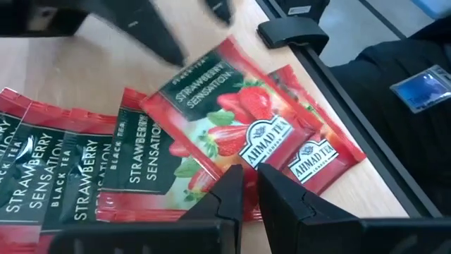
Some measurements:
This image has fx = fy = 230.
Would you say the red strawberry packet seen at <221, 108> is left or right of the gripper?
It's left for the red strawberry packet seen at <221, 108>.
What's the approach-axis offset to the red strawberry packet seen at <221, 108> from the fingertips in cm?
Approx. 2.2 centimeters.
Left of the end effector or right of it, where's the black frame rail seen at <416, 202>?
Right, no doubt.
How far should the end effector advance along its axis to be level with the black frame rail seen at <416, 202> in cm?
Looks like 1.1 centimeters.
Which vertical adjustment, up or down in the camera picture, aims the jaws straight at the black frame rail seen at <416, 202>?
In the picture, down.
